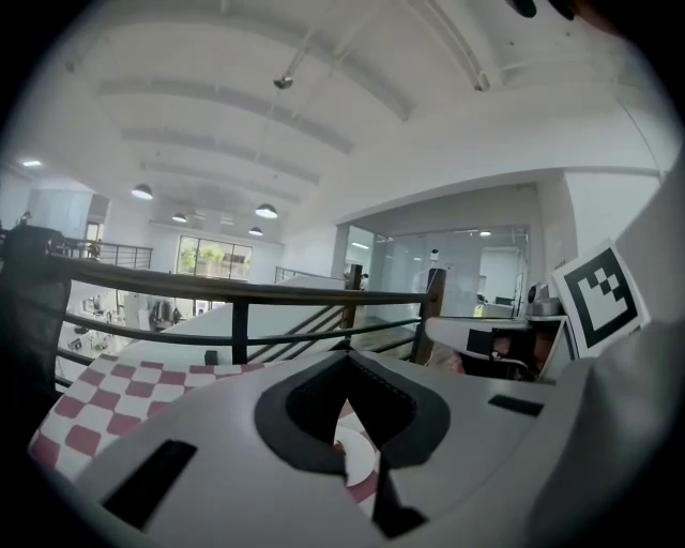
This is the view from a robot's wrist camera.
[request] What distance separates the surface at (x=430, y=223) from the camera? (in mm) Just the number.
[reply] 3009
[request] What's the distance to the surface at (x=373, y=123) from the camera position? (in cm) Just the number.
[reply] 215.1
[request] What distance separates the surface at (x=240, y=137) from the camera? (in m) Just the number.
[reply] 2.408
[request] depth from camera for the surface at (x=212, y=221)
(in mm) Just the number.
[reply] 4394
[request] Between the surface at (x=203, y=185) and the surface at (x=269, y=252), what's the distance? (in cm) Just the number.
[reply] 311.5
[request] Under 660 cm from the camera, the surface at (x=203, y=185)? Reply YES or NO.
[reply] YES
